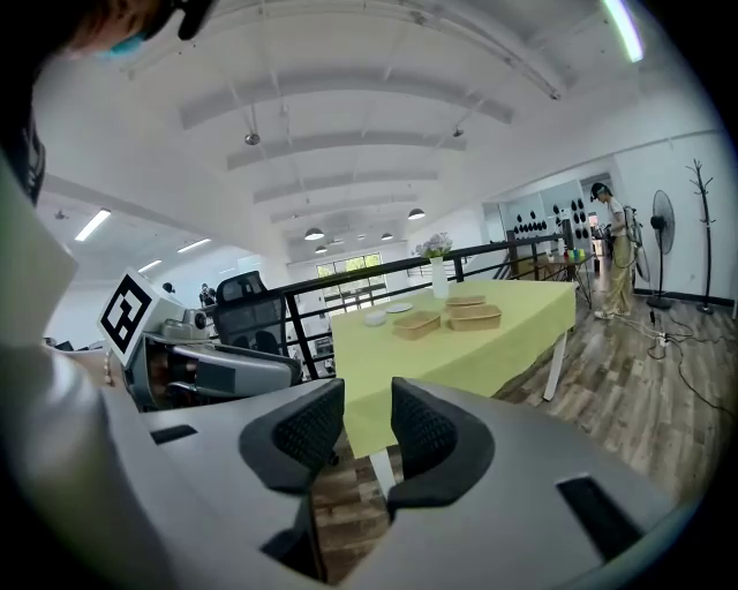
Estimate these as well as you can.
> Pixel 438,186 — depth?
4.90 m.
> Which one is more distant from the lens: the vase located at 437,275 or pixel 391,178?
Pixel 391,178 is farther.
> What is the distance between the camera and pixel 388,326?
Looks like 0.70 m.
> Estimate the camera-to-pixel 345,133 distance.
2.73 m from the camera.
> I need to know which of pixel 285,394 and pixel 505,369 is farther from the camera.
The more distant is pixel 505,369.
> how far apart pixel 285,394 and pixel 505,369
0.62 m
